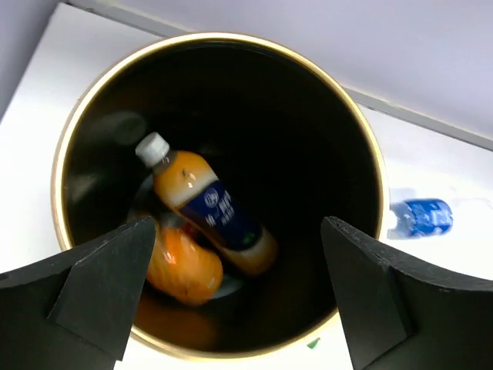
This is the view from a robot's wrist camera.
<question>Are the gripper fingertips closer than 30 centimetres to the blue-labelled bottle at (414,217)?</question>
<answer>no</answer>
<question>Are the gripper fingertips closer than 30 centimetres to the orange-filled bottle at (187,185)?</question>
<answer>yes</answer>
